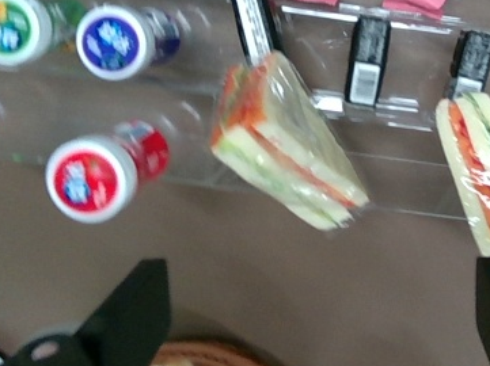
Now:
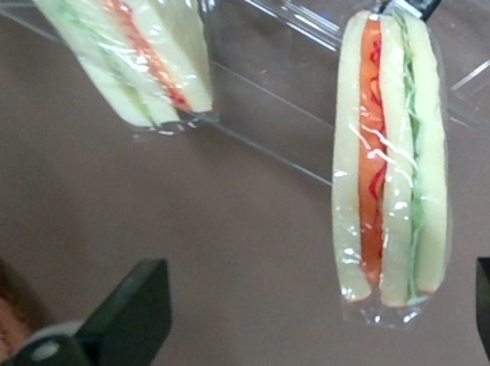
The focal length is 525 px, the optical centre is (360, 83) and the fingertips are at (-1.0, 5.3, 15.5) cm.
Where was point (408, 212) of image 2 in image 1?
out of view
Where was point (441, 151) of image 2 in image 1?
out of view
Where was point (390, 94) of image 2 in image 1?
[484, 156]
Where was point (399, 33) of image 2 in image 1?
[473, 109]
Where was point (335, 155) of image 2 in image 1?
[464, 206]
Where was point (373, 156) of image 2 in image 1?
out of view
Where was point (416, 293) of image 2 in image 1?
out of view
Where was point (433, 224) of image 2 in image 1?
out of view
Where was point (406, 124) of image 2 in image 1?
out of view
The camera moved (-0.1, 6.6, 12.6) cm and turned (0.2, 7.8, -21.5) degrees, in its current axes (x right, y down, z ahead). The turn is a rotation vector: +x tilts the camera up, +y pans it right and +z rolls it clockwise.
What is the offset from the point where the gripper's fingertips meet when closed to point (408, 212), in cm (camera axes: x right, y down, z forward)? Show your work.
Match in image 1: out of view, so can't triangulate
Depth by eye ≈ 22.2 cm
Right of the camera = (x - centre x) * depth / focal length = (408 - 360) * 22.2 / 525 = 2.0 cm
Down from the camera = (y - centre y) * depth / focal length = (212 - 83) * 22.2 / 525 = 5.5 cm
Offset = (right, down, depth) - fingertips = (2.0, 5.5, 22.2) - (-1.0, 5.3, 15.5) = (3.0, 0.2, 6.7) cm
Between the fingers? no
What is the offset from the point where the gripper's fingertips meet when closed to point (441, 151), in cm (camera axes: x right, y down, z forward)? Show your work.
Match in image 1: out of view, so can't triangulate
Depth by eye ≈ 24.0 cm
Right of the camera = (x - centre x) * depth / focal length = (441 - 360) * 24.0 / 525 = 3.7 cm
Down from the camera = (y - centre y) * depth / focal length = (151 - 83) * 24.0 / 525 = 3.1 cm
Offset = (right, down, depth) - fingertips = (3.7, 3.1, 24.0) - (-1.0, 5.3, 15.5) = (4.7, -2.2, 8.5) cm
Between the fingers? no
